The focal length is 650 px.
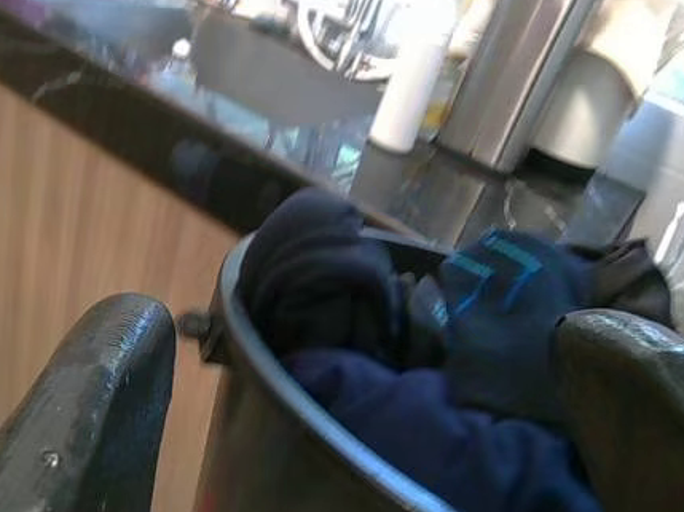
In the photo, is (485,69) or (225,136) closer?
(225,136)

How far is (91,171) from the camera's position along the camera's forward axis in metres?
0.82

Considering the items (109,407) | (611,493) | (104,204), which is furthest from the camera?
(104,204)

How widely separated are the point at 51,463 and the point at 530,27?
0.83 m

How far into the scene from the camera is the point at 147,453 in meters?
0.08

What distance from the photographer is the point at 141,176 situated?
779 mm

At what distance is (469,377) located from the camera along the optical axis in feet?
0.77

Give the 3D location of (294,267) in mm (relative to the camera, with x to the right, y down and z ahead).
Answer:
(-20, 5, 263)

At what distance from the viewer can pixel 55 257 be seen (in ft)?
2.95

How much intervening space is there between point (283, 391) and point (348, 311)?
0.06 m

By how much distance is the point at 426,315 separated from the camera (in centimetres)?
27.6

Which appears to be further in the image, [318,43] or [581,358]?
[318,43]

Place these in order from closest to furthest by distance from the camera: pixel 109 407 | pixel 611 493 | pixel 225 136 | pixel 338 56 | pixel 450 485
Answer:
pixel 109 407 < pixel 611 493 < pixel 450 485 < pixel 225 136 < pixel 338 56

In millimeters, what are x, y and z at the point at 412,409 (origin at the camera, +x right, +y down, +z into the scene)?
(23, 52, 218)

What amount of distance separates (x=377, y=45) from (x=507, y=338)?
0.92 metres

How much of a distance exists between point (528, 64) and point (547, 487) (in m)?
0.70

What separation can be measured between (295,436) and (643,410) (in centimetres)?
14.6

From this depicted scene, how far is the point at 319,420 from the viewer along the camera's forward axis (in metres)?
0.21

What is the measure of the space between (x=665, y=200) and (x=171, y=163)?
69.4cm

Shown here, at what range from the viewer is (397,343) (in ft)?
0.89

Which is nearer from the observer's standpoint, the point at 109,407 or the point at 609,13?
the point at 109,407

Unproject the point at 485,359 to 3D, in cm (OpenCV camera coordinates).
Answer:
(5.2, 3.8, 23.9)

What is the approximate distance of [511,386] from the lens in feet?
0.76
